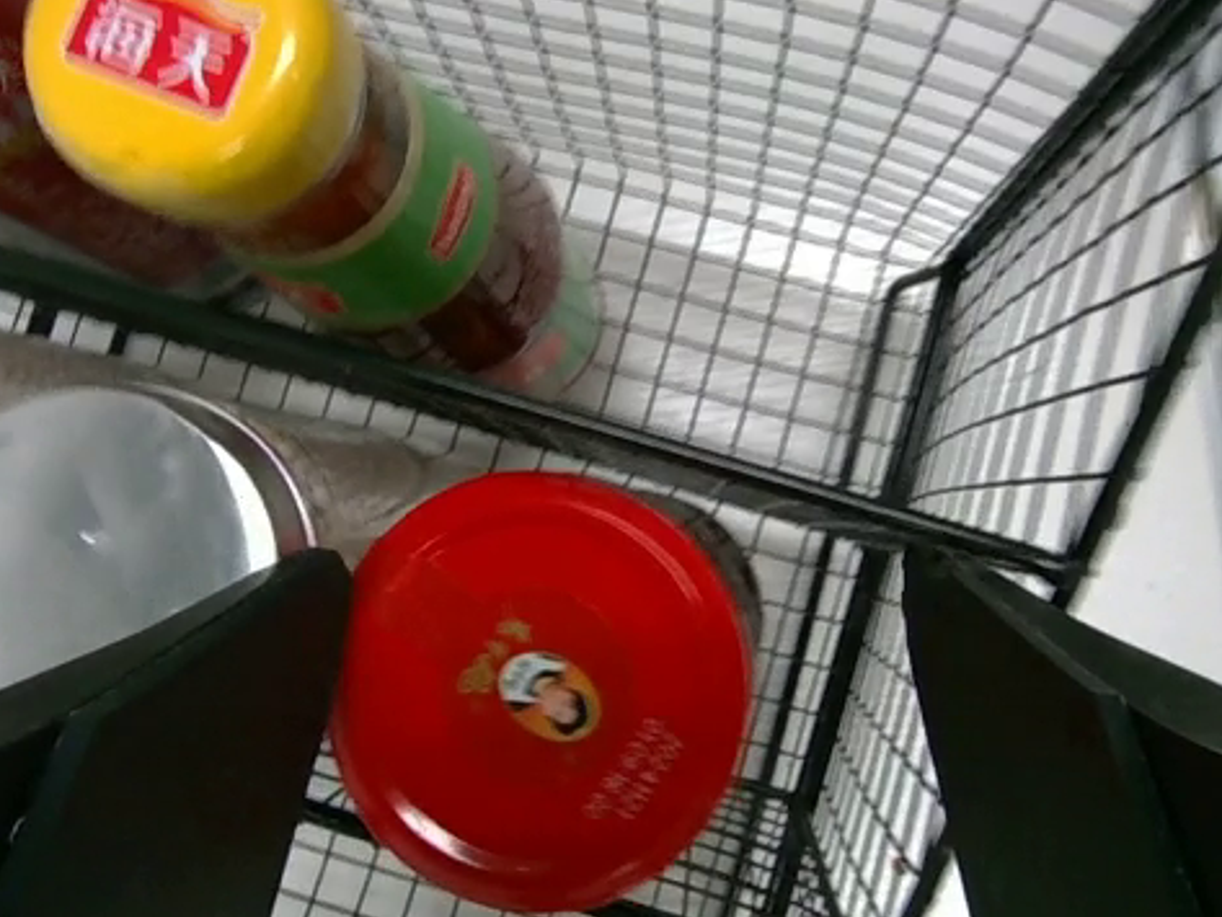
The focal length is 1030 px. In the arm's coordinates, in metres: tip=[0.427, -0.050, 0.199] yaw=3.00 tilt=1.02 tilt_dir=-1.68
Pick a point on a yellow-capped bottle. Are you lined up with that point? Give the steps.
Yellow-capped bottle: pixel (187, 55)
Spot straight below the gripper: (623, 565)
Error right in the picture ≈ -0.039 m
Error up in the picture ≈ 0.051 m
Picture right, in the arm's axes = (cos(yaw), sin(yaw)) = (cos(3.00), sin(3.00)) = (-0.990, 0.141)
Picture up, in the arm's axes = (-sin(yaw), cos(yaw)) = (-0.141, -0.990)
Move = error right × picture right + error up × picture up = -0.039 × (-0.990, 0.141) + 0.051 × (-0.141, -0.990) = (0.031, -0.056) m
Target = tip + move = (0.427, -0.050) + (0.031, -0.056) = (0.458, -0.106) m
Length of the move = √(0.031² + (-0.056)²) = 0.064 m
Lined up (within 0.02 m)? 0.064 ≥ 0.02, so no
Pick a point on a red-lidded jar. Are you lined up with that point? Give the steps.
Red-lidded jar: pixel (543, 685)
Spot straight below the gripper: (623, 565)
Error right in the picture ≈ -0.012 m
Error up in the picture ≈ -0.017 m
Picture right, in the arm's axes = (cos(yaw), sin(yaw)) = (cos(3.00), sin(3.00)) = (-0.990, 0.141)
Picture up, in the arm's axes = (-sin(yaw), cos(yaw)) = (-0.141, -0.990)
Move = error right × picture right + error up × picture up = -0.012 × (-0.990, 0.141) + (-0.017) × (-0.141, -0.990) = (0.014, 0.015) m
Target = tip + move = (0.427, -0.050) + (0.014, 0.015) = (0.441, -0.035) m
Length of the move = √(0.014² + 0.015²) = 0.021 m
Lined up (within 0.02 m)? 0.021 ≥ 0.02, so no
